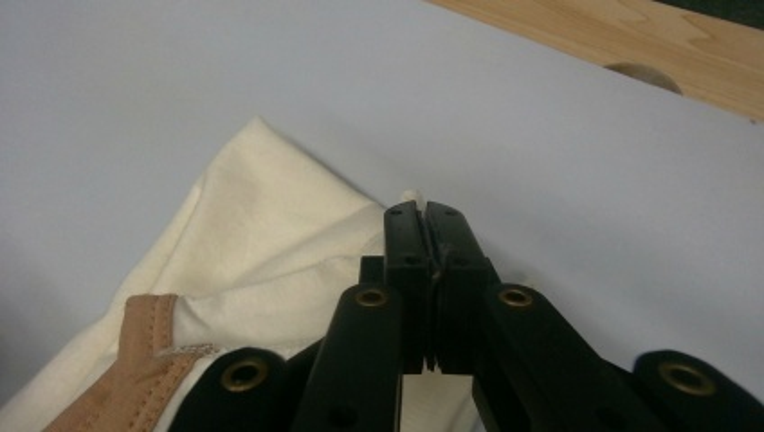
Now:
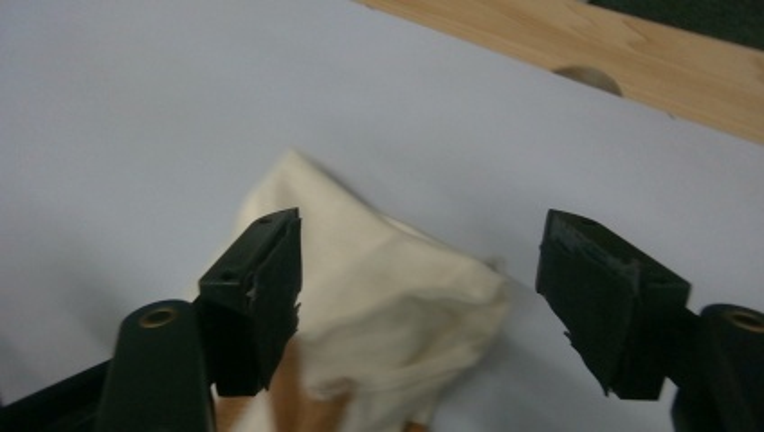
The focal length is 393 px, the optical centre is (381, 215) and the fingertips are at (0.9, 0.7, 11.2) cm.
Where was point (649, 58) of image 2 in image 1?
[715, 58]
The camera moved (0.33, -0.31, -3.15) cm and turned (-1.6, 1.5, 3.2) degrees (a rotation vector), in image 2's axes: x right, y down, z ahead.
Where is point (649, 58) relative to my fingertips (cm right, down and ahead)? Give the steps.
In image 1: (715, 58)
Lens distortion: small
With the camera's turn undone = (715, 58) rotated by (1.6, -1.5, -3.2) degrees = (692, 31)
Disparity in x = 692 − 649 = 43 px
Pixels from centre = 692 − 381 = 311 px
Depth = (focal length × move right − pixels from centre × move ahead) ÷ disparity = (393 × 0.33 − 311 × (-3.15)) ÷ 43 = (129.69 − (-979.65)) ÷ 43 = 1109.34 ÷ 43 = 25.8 cm
Right of the camera ≈ 17.8 cm
Down from the camera ≈ -10.4 cm
Offset = (right, down, depth) − fingertips = (17.8, -10.4, 25.8) − (0.9, 0.7, 11.2) = (16.9, -11.1, 14.6) cm
Between the fingers? no
